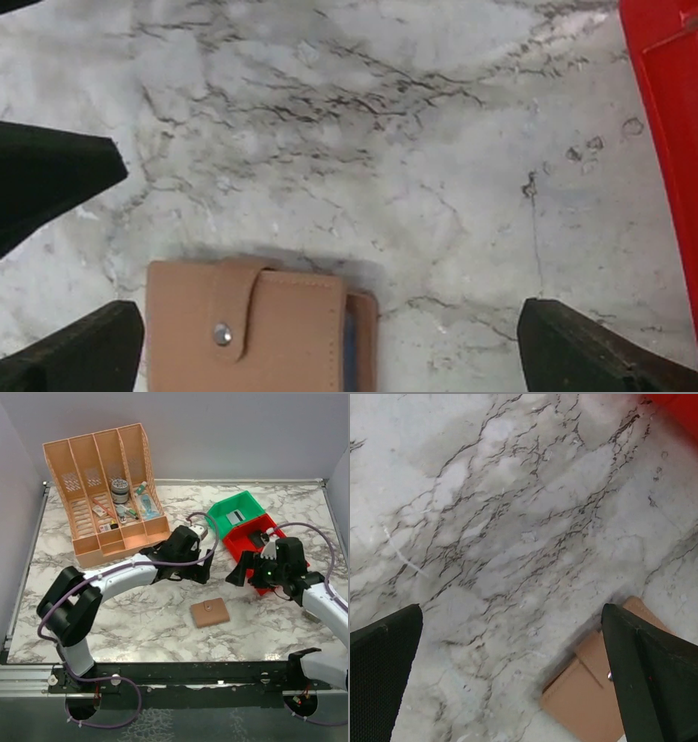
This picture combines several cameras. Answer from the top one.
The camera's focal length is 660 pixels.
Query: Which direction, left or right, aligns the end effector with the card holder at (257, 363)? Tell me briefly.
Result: To line up with the card holder at (257, 363), the gripper must shift left.
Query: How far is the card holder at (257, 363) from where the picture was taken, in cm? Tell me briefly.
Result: From the lens, the card holder at (257, 363) is about 25.5 cm away.
